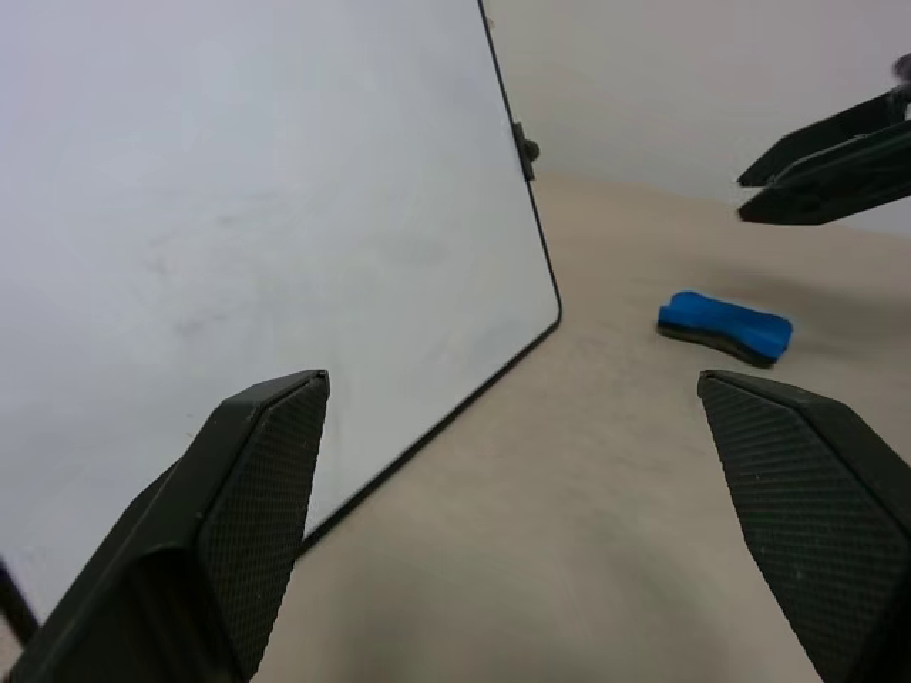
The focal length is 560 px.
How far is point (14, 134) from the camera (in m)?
0.129
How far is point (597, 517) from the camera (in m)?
0.205
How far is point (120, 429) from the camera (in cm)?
14.1
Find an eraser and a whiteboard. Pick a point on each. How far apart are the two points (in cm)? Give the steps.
Eraser: at (723, 325), depth ≈ 31.7 cm
Whiteboard: at (255, 212), depth ≈ 18.0 cm
Gap in the image plane ≈ 21.9 cm
Depth gap = 31.7 − 18.0 = 13.7 cm
Straight-line distance = √(gap in the image plane² + depth gap²) = √(21.9² + 13.7²) = 25.8 cm
